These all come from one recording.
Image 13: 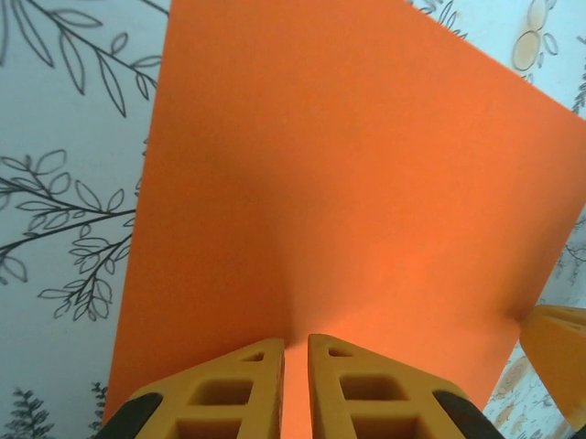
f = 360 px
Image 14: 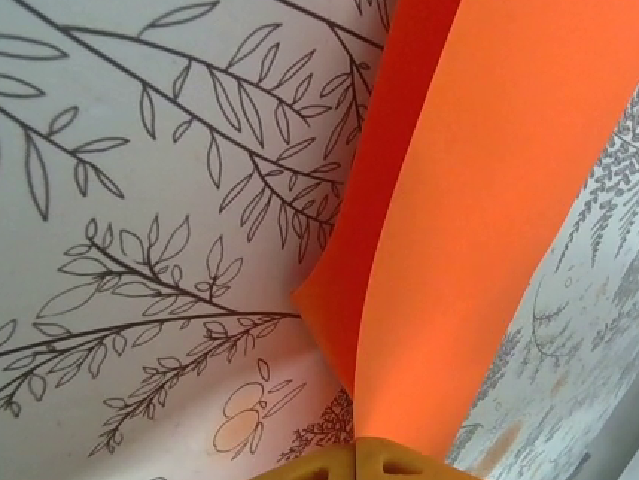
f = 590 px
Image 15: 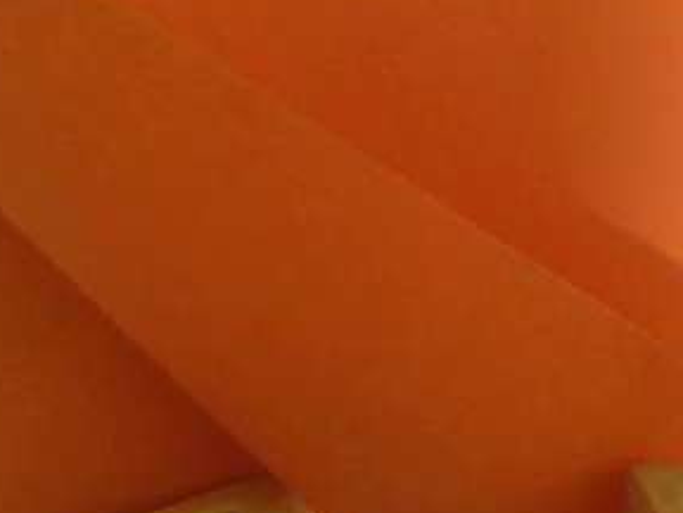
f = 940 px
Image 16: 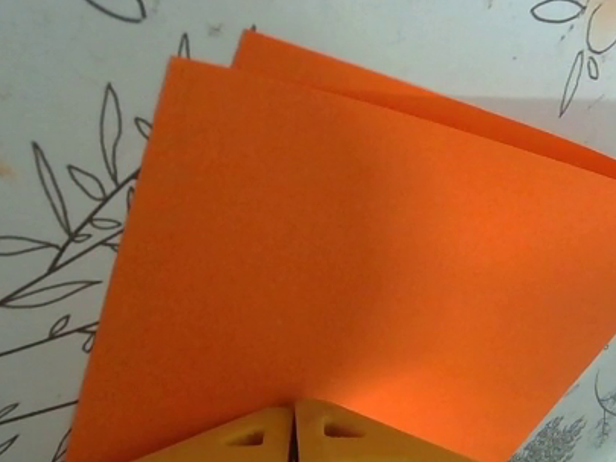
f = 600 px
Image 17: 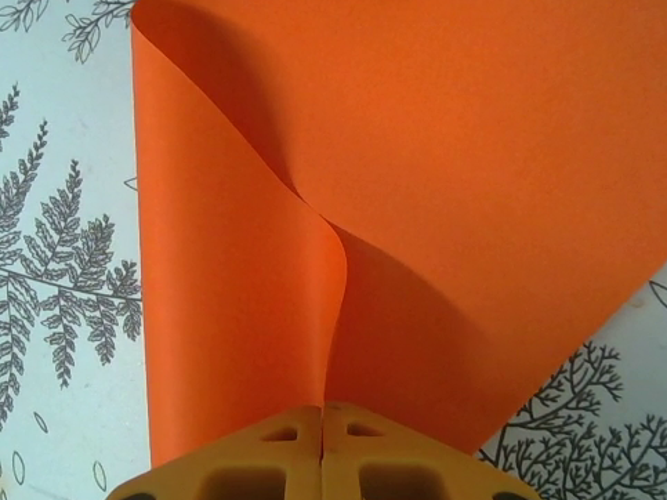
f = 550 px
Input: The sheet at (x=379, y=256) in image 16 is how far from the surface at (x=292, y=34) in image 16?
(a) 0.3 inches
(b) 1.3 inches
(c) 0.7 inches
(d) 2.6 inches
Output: (b)
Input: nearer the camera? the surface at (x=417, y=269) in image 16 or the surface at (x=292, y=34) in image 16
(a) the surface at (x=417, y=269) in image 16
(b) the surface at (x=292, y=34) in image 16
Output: (b)
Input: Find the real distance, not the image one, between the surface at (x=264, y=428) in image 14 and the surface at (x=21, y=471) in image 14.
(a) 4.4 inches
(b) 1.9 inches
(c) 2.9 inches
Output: (b)
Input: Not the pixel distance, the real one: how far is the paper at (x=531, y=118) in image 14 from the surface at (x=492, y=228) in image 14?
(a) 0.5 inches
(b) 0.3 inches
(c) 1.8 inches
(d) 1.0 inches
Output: (d)
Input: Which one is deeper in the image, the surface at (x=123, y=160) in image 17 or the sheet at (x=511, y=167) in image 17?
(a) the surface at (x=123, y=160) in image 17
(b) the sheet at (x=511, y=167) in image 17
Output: (a)
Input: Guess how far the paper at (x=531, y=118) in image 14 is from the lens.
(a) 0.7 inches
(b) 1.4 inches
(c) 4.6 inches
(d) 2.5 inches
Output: (c)
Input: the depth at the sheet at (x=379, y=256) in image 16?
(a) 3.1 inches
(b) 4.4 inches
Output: (a)
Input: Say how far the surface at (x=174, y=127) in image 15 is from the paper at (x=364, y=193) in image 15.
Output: 0.6 inches
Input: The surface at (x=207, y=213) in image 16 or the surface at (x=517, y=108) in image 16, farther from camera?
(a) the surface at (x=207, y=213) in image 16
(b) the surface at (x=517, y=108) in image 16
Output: (b)
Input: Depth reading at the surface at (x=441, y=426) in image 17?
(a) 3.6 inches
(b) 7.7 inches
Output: (a)
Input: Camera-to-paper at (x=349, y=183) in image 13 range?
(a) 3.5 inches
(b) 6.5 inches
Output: (a)
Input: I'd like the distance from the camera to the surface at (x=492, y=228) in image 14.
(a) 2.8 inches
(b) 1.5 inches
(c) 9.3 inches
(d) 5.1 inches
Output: (d)
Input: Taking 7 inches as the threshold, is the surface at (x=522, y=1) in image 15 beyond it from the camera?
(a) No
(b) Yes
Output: (a)
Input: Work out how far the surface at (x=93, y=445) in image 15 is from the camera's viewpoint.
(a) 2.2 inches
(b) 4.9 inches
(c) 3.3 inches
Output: (c)
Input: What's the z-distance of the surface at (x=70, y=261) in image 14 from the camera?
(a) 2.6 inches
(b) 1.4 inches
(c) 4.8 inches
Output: (a)
